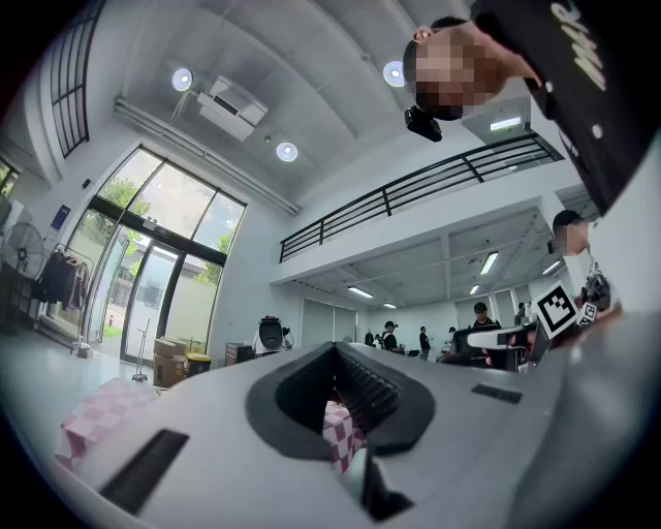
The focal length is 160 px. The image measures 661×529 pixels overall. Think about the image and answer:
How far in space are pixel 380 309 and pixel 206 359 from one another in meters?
6.721

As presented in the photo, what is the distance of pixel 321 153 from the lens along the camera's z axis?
3909 millimetres

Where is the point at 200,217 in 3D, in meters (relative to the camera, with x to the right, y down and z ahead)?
(-3.073, -1.146, 2.993)

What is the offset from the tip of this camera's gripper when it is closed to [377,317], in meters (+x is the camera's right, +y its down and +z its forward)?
(2.215, 2.397, 6.796)

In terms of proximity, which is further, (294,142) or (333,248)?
(294,142)

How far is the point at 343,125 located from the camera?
3.176m

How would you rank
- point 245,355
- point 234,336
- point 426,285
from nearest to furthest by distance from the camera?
point 245,355 < point 234,336 < point 426,285

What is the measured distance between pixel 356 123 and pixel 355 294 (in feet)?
17.533

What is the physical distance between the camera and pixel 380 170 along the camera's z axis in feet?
9.629

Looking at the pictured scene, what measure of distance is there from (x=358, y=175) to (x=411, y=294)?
14.180 feet

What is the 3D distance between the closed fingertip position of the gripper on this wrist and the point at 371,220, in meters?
2.854

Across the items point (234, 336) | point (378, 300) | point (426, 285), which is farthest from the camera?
point (378, 300)

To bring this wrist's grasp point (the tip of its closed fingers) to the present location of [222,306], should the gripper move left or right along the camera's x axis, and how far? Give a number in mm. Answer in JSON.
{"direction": "left", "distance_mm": 2264}

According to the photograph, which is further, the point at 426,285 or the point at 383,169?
the point at 426,285

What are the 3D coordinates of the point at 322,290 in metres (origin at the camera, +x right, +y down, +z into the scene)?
(-0.248, 0.874, 5.281)

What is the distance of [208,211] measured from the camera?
125.06 inches

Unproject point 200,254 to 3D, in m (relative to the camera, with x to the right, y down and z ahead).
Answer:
(-2.865, -0.241, 2.871)

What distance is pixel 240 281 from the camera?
10.718ft

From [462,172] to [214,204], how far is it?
532.0cm

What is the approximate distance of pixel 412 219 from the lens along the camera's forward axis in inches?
77.91

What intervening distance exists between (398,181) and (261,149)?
3853 mm

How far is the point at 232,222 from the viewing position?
3.655 meters

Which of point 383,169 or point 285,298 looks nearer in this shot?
point 383,169

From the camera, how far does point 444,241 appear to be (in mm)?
2117

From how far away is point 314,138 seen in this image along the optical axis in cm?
351.7

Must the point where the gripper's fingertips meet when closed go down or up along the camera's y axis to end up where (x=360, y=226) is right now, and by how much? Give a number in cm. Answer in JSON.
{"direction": "up", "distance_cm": 77.5}

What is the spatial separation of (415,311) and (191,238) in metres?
7.916
